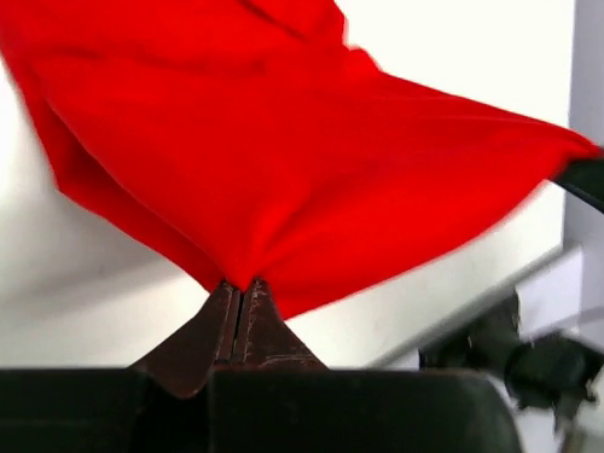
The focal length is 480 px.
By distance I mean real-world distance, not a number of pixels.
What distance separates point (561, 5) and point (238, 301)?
0.679 m

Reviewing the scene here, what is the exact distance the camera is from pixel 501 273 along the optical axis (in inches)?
25.93

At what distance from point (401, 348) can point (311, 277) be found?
1.393ft

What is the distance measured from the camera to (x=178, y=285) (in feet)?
1.183

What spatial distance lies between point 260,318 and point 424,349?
497 mm

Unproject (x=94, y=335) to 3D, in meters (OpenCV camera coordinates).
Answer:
(-0.149, 0.078, 0.327)

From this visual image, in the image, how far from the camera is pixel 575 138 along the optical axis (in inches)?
10.22

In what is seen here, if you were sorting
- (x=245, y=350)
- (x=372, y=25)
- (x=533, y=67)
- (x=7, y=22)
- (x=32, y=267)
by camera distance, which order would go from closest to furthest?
(x=245, y=350)
(x=7, y=22)
(x=32, y=267)
(x=372, y=25)
(x=533, y=67)

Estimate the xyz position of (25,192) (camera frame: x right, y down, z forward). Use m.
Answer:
(-0.173, -0.021, 0.283)

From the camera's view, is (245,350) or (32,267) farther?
(32,267)

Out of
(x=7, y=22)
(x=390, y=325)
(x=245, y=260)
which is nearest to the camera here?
(x=245, y=260)

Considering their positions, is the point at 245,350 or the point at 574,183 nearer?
the point at 245,350

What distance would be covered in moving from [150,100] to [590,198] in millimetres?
257

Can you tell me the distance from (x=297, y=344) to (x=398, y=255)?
0.096 metres

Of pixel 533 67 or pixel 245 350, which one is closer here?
pixel 245 350

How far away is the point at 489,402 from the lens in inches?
1.37

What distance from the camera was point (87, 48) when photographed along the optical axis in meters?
0.276

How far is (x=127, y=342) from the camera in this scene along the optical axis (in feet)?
1.125

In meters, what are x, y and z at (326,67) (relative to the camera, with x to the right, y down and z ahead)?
(0.019, -0.124, 0.374)

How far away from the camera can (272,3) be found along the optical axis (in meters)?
0.350

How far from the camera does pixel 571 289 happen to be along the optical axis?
0.790 m

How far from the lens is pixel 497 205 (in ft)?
0.700

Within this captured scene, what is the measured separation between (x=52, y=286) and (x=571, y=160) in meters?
0.321
